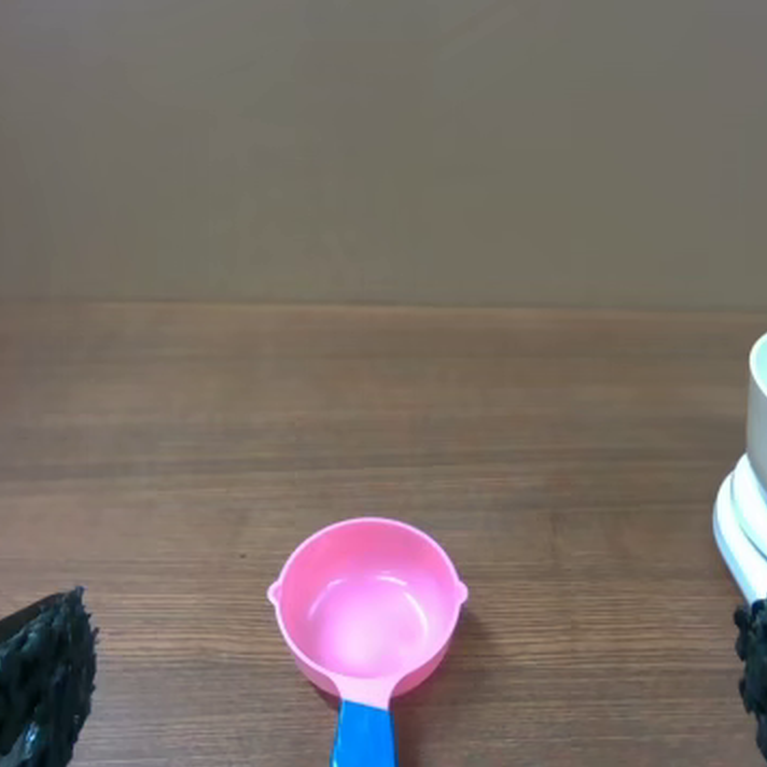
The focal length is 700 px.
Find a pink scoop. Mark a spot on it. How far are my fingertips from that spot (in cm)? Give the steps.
Where the fingertips would meet: at (429, 637), depth ≈ 9.5 cm
Pink scoop: at (369, 591), depth ≈ 31.7 cm
Ahead = object depth - fingertip depth = 31.7 - 9.5 = 22.2 cm
Right of the fingertips ≈ -2.9 cm
Down from the fingertips ≈ 5.8 cm
Total distance = √(ahead² + right² + down²) = √(22.2² + (-2.9)² + 5.8²) = 23.1 cm
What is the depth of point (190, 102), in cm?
53.9
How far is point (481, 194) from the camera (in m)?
0.583
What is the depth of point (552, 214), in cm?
59.2
